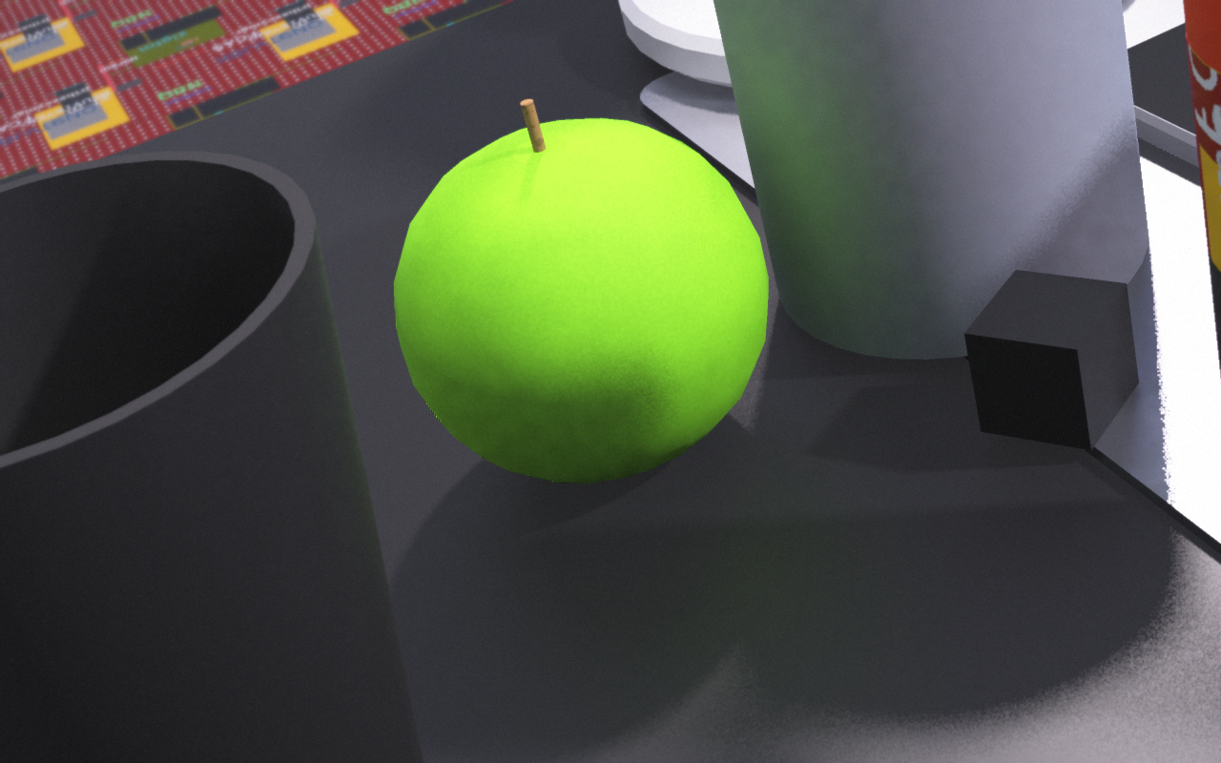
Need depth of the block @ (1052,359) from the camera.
Approx. 411 mm.

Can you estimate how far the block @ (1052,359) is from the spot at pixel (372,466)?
Approx. 149 mm.

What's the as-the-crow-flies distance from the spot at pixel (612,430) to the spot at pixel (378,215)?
Approx. 176 mm.

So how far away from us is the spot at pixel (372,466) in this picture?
Approx. 476 mm.

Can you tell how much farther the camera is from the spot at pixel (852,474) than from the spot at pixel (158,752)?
Approx. 110 mm.

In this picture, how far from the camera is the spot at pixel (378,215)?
Approx. 576 mm.

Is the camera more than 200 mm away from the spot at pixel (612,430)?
Yes.

